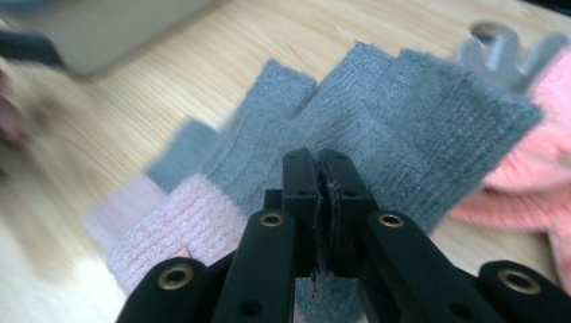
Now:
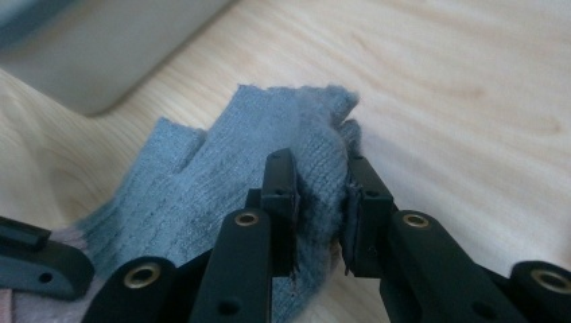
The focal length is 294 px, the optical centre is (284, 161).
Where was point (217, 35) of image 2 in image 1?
[190, 34]
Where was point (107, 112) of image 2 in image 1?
[95, 79]
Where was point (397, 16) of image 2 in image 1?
[318, 37]
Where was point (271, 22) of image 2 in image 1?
[231, 30]
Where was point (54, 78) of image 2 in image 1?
[63, 44]
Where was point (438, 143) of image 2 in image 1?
hidden
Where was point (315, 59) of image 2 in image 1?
[261, 58]
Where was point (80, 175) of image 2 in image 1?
[71, 122]
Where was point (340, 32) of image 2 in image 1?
[279, 43]
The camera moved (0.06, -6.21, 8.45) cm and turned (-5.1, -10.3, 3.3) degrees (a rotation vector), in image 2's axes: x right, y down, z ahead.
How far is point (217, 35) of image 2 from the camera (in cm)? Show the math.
Match in image 1: (190, 34)
Lens distortion: small
With the camera's turn undone = (190, 34) rotated by (5.1, 10.3, -3.3) degrees = (235, 12)
Disparity in y = 12 − 35 = -23 px
Pixels from centre = 12 − 161 = -149 px
Depth = (focal length × move down − pixels from centre × move ahead) / disparity = (294 × (-6.21) − (-149) × 8.45) / (-23) = (-1825.74 − (-1259.05)) / (-23) = -566.69 / (-23) = 24.6 cm
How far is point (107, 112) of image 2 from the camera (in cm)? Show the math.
Match in image 1: (95, 79)
Lens distortion: small
With the camera's turn undone = (95, 79) rotated by (5.1, 10.3, -3.3) degrees = (154, 68)
Disparity in x = 154 − 107 = 47 px
Pixels from centre = 154 − 284 = -130 px
Depth = (focal length × move right − pixels from centre × move ahead) / disparity = (294 × 0.06 − (-130) × 8.45) / 47 = (17.64 − (-1098.5)) / 47 = 1116.14 / 47 = 23.7 cm
